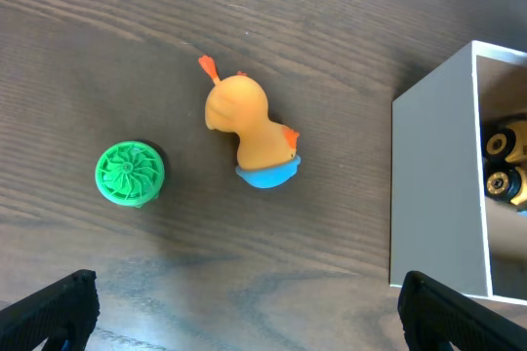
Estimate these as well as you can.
**sideways + vertical offset from gripper axis to the orange duck toy at (236, 105)
Roughly is fine. Spell it out.**
Left by one centimetre, up by one centimetre.

**do i go right to grab the green round toy at (130, 165)? True or false?**
False.

**What's the distance to the green round toy at (130, 165) from the camera position? Roughly is fine. Spell it out.**
Twenty-four centimetres.

**What is the projected distance from the fingertips to the orange duck toy at (236, 105) along the approach direction? Roughly is fine. Spell it out.**
Eighteen centimetres.

